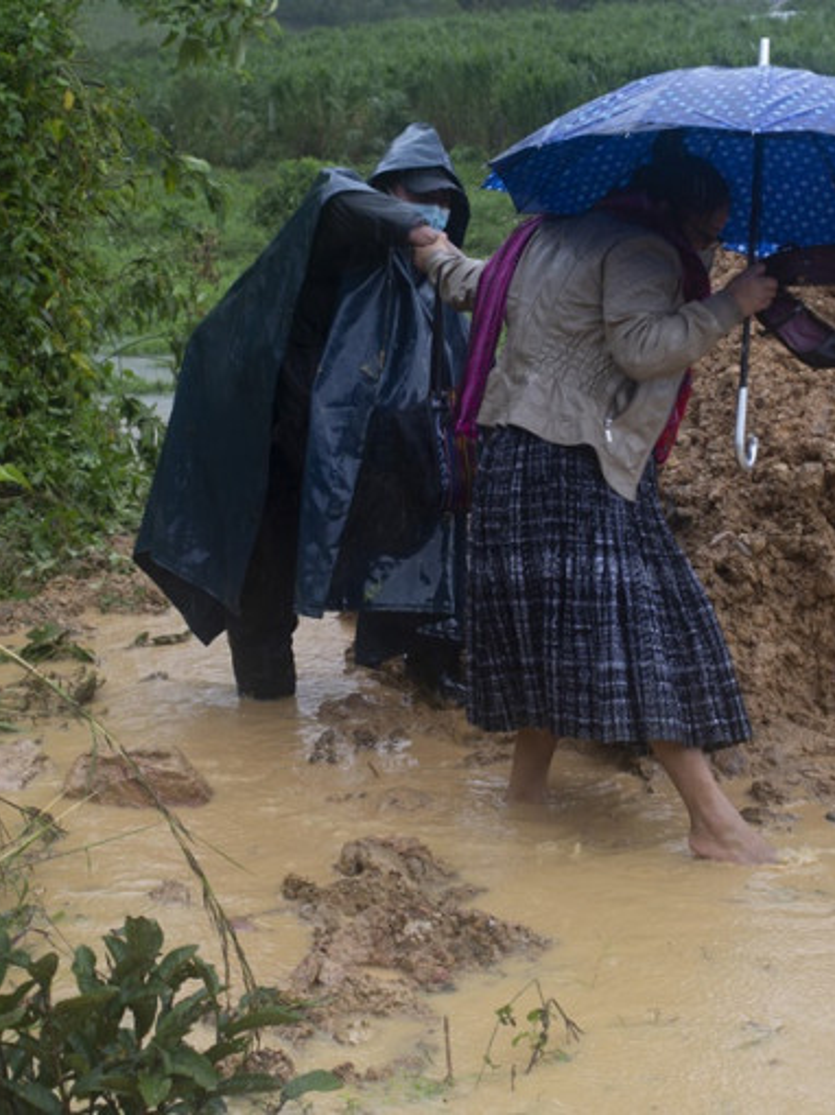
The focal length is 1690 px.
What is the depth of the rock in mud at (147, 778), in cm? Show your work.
Edge pixels: (64, 785), (210, 786)
Physical span ≈ 34.9 cm
Apparent span = sqrt((210 - 64)^2 + (786 - 785)^2) = 146 px
Depth = focal length * physical span / apparent span = 1690 * 34.9 / 146 = 404.0 cm
